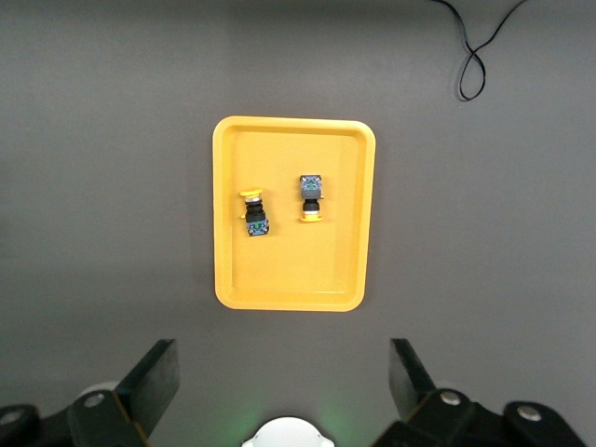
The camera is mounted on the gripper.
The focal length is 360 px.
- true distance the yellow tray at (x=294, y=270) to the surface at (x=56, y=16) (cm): 57.1
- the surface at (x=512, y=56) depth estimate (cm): 59.2
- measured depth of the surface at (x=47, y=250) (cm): 64.9
